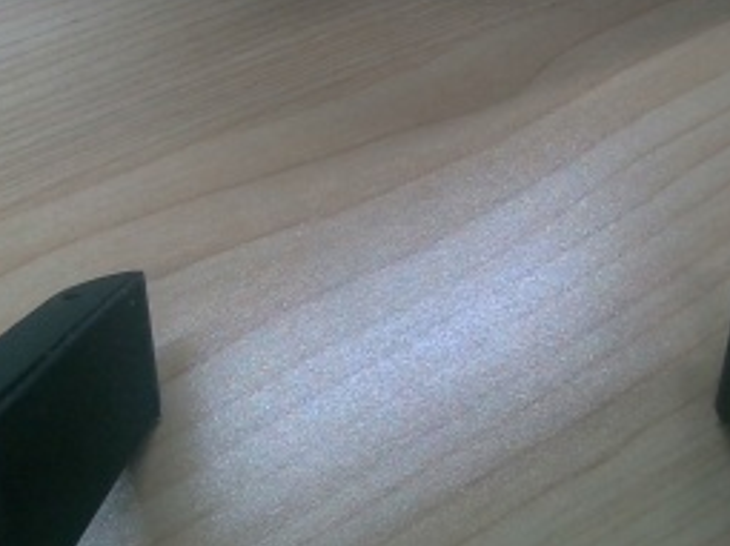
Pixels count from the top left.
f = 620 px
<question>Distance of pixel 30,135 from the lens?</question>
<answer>approximately 17.6 centimetres</answer>
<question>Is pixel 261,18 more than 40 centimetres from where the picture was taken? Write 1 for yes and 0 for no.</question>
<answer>0</answer>
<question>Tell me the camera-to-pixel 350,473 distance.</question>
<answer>approximately 12.9 centimetres</answer>
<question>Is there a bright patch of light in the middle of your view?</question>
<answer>Yes, a bright, bluish-white glow falls across the middle of the view.</answer>
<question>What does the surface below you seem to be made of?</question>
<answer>Light-coloured wood, or a wood-look laminate.</answer>
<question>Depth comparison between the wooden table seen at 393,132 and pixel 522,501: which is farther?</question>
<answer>the wooden table seen at 393,132</answer>
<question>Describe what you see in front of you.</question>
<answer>I see a pale surface with curving grain lines and a bright patch of light across its middle. A dark gripper finger juts in at the lower left, and a small bit of another dark shape shows at the right edge. Nothing is resting on the surface between them.</answer>
